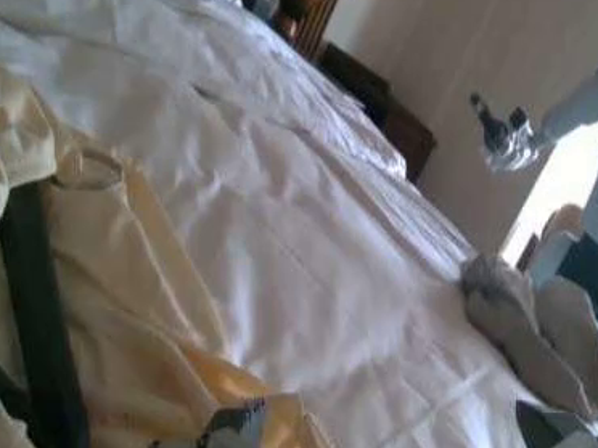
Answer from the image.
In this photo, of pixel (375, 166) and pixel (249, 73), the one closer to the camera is pixel (249, 73).
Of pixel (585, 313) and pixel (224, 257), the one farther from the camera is pixel (585, 313).
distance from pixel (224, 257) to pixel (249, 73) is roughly 23.7 inches
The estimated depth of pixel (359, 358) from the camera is 22.6 inches.
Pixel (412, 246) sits 42.8 inches from the camera.
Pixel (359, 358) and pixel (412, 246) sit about 21.5 inches from each other.
